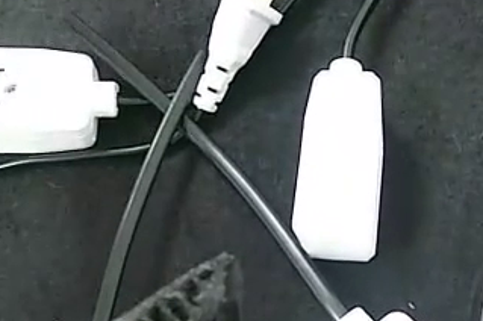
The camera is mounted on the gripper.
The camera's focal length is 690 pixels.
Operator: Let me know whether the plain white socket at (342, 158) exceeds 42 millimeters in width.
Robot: No
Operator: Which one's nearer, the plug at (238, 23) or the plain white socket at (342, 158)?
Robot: The plain white socket
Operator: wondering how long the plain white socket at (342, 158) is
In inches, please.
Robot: 2.3 inches
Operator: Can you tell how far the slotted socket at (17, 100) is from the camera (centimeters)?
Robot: 21.3 centimeters
